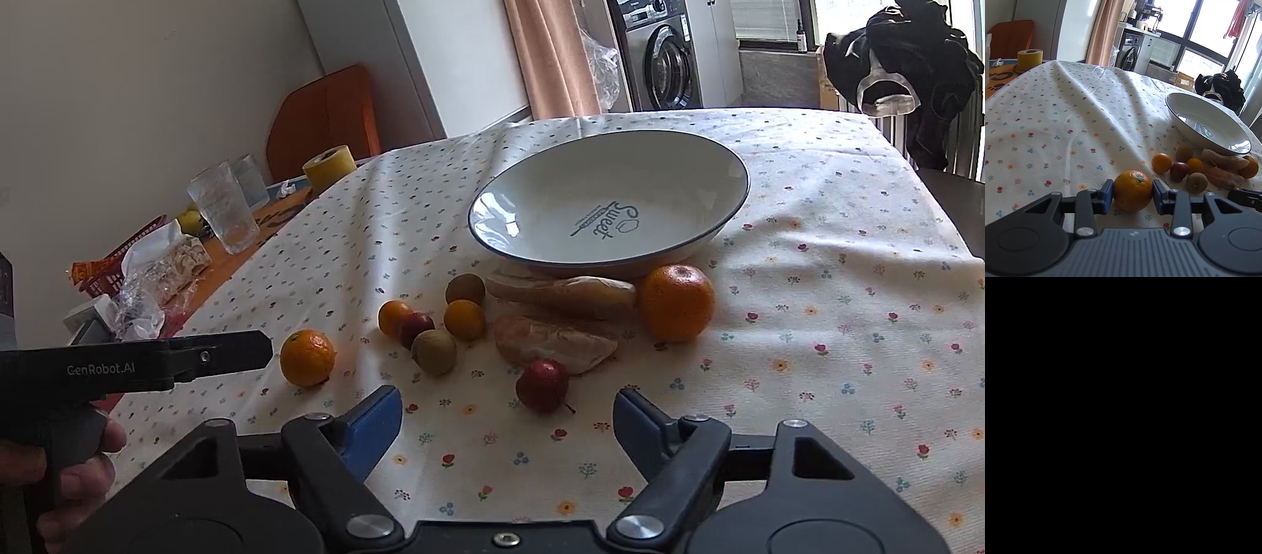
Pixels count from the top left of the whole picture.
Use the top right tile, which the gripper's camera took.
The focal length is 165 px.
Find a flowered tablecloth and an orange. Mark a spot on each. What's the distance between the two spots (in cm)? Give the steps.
Flowered tablecloth: at (1047, 120), depth: about 22.1 cm
Orange: at (1132, 190), depth: about 12.6 cm
Offset in the image plane: about 14.8 cm
Depth offset = 22.1 - 12.6 = 9.5 cm
Total distance = sqrt(offset in the image plane^2 + depth offset^2) = sqrt(14.8^2 + 9.5^2) = 17.6 cm
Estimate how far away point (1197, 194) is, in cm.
19.9
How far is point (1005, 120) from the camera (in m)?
0.194
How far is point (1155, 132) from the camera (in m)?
0.275
